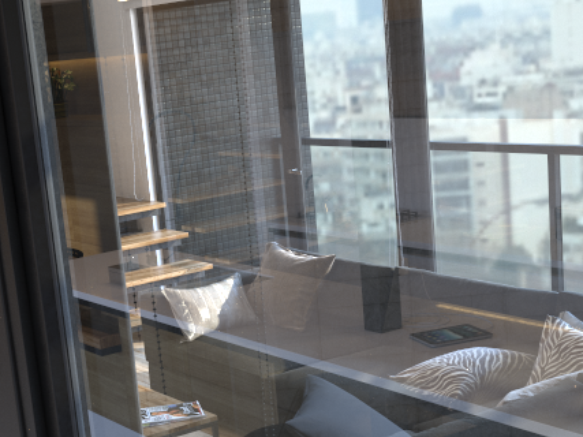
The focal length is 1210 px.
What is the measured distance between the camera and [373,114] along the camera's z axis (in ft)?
2.76

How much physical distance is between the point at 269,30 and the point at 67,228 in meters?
0.44

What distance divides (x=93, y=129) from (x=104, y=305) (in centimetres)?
18

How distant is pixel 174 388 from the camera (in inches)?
44.8

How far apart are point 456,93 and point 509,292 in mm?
127

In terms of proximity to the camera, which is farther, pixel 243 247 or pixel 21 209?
pixel 21 209

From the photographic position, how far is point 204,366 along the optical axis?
42.7 inches

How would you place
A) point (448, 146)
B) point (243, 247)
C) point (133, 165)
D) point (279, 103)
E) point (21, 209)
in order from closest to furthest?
1. point (448, 146)
2. point (279, 103)
3. point (243, 247)
4. point (133, 165)
5. point (21, 209)

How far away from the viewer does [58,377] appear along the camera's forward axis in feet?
4.37

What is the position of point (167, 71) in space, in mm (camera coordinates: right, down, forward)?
(-107, -126, 1051)

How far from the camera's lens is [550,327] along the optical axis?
2.44ft

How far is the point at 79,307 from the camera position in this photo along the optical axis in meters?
1.28

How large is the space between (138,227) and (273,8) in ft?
1.01

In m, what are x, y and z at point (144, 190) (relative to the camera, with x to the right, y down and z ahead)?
(-0.14, -0.03, 1.12)

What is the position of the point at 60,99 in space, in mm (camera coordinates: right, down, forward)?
(-235, -122, 1231)

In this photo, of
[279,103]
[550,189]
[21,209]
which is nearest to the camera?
[550,189]

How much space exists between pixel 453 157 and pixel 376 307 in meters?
0.14

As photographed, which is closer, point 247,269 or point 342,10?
point 342,10

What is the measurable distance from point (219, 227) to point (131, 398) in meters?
0.28

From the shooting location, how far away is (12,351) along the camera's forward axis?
4.48 ft

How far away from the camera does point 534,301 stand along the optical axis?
0.75 meters

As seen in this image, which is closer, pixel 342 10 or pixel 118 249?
pixel 342 10

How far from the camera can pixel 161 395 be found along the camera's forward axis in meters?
1.16
